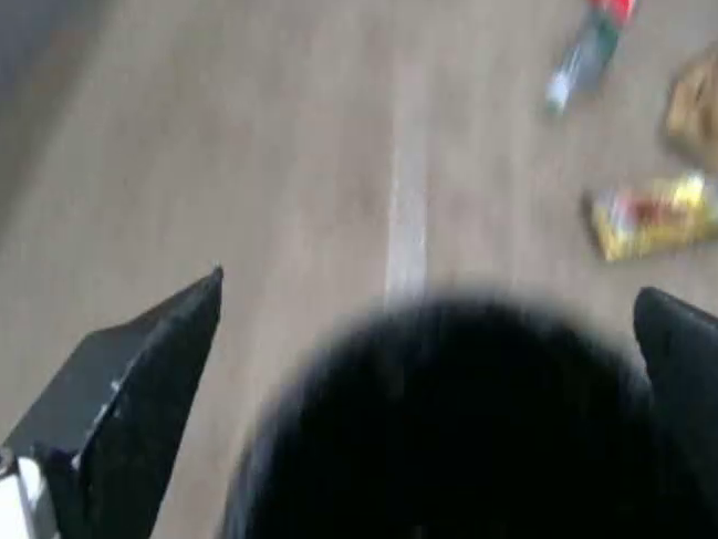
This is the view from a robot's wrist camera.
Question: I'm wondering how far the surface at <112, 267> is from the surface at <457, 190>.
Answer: about 431 mm

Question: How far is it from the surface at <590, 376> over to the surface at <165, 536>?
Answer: about 400 mm

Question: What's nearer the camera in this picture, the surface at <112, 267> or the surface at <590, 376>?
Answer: the surface at <590, 376>

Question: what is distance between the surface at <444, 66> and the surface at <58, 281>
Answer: about 570 mm

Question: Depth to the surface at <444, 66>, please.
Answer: about 828 mm

